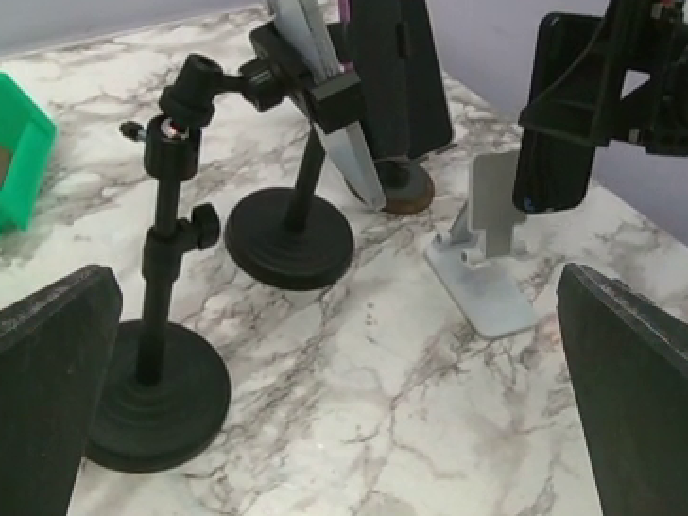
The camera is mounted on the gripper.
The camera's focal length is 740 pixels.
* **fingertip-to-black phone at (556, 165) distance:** 43 cm
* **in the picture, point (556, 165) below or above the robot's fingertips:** above
